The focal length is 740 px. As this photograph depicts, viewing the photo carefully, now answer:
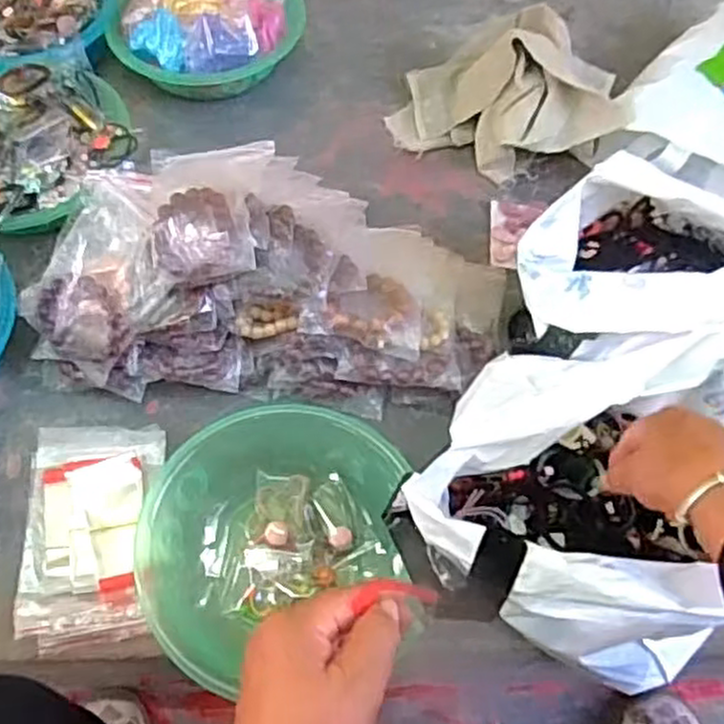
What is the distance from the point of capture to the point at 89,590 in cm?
60.9

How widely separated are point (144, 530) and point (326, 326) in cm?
23.9

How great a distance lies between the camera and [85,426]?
68.7 cm

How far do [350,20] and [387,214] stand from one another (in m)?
0.346

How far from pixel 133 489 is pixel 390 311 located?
283 millimetres

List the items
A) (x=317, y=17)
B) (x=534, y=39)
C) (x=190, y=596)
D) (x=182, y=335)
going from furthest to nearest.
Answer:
(x=317, y=17) → (x=534, y=39) → (x=182, y=335) → (x=190, y=596)

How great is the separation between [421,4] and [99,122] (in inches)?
20.00

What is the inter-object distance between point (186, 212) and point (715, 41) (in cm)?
64.7

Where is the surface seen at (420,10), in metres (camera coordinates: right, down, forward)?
(0.079, -0.485, 1.039)

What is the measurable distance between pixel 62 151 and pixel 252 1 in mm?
311

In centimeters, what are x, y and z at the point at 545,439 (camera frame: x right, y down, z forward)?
(12.9, 5.5, 53.7)

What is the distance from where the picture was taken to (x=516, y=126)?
856 millimetres

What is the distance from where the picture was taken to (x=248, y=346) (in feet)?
2.281

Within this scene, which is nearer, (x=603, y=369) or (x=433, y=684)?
(x=603, y=369)

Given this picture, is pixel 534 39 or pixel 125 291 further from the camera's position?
pixel 534 39

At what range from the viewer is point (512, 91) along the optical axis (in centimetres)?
86.4

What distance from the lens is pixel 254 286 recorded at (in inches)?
25.93

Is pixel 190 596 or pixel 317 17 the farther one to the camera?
pixel 317 17

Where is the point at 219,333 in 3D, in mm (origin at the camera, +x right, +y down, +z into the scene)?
(-133, -27, 679)

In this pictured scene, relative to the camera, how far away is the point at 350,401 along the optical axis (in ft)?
2.348

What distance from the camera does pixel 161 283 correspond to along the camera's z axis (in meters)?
0.661

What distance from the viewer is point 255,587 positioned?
61.9 centimetres

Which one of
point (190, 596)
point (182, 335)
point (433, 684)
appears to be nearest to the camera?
point (190, 596)
